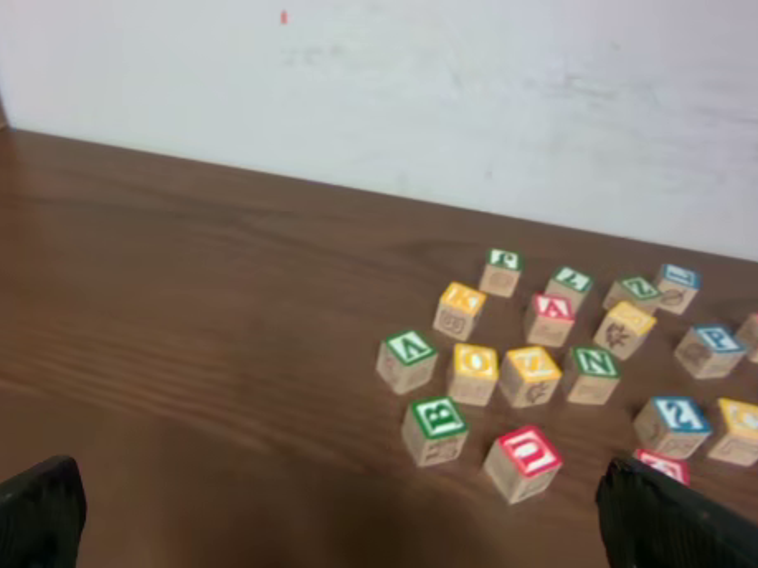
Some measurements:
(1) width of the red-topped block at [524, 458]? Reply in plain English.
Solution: For the red-topped block at [524, 458], the width is 4.3 cm.
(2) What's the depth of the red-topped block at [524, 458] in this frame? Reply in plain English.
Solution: The red-topped block at [524, 458] lies at roughly 32.0 cm from the camera.
